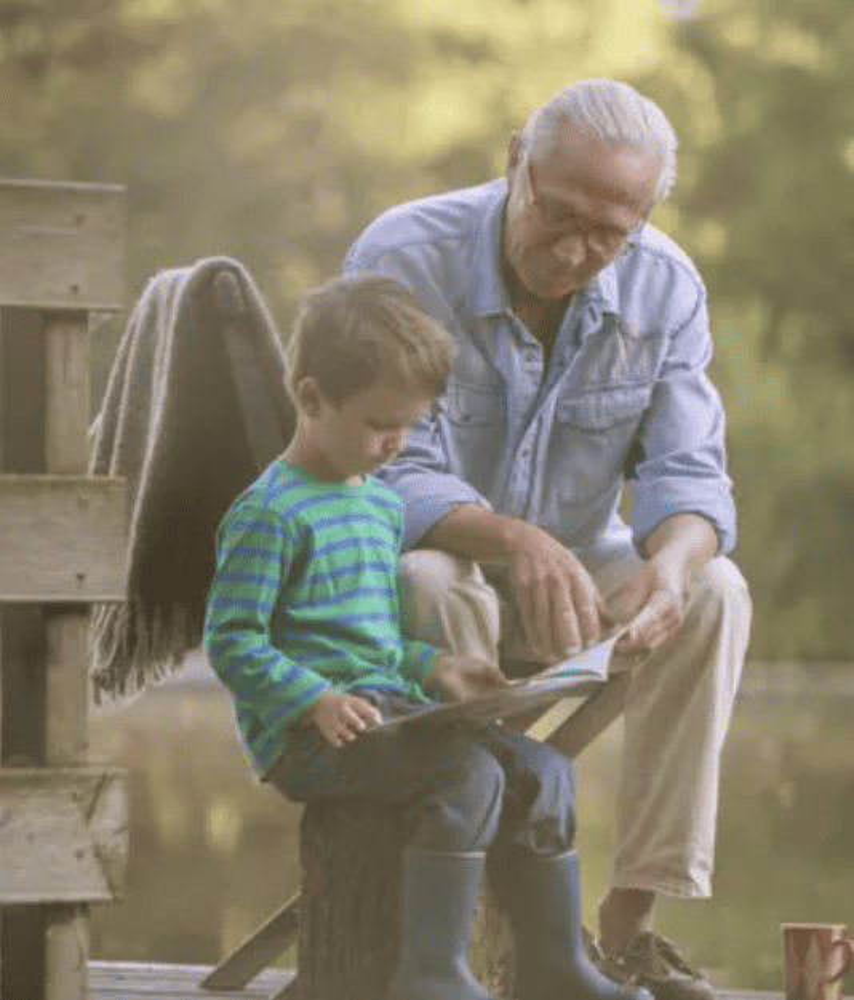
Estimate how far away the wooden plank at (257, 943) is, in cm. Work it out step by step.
Opposite edges: (199, 986), (299, 897)
Actual span: about 19.2 cm
Span in the image = sqrt((299 - 199)^2 + (986 - 897)^2) = 134 px
Focal length: about 4840 px
Distance from the camera = focal length * actual span / span in the image = 4840 * 19.2 / 134 = 693.5 cm
